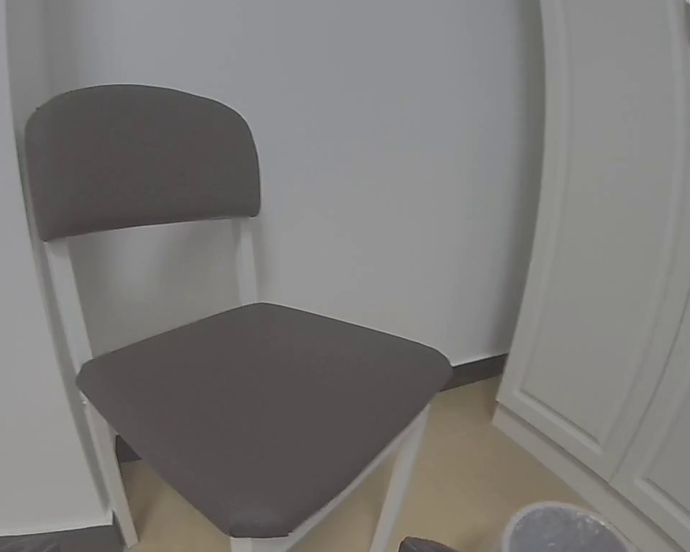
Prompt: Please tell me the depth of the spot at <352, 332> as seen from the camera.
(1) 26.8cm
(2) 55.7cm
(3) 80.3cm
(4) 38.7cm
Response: 2

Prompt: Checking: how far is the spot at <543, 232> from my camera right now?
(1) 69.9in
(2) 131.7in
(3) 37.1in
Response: 3

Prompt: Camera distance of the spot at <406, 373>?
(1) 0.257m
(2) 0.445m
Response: 2

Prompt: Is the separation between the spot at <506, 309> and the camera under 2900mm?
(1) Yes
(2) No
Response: 1

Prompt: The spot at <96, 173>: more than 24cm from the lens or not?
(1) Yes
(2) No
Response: 1

